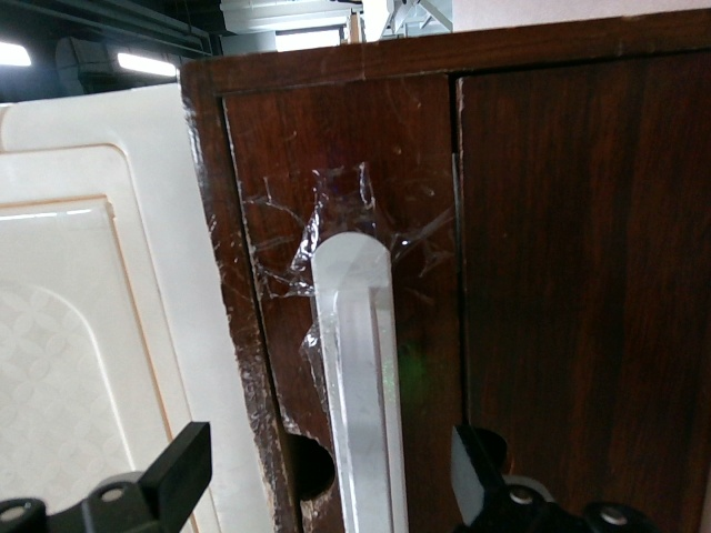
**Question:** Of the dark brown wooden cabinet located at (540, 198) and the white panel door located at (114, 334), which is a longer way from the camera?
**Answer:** The white panel door

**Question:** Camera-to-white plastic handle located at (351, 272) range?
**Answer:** About 16.4 centimeters

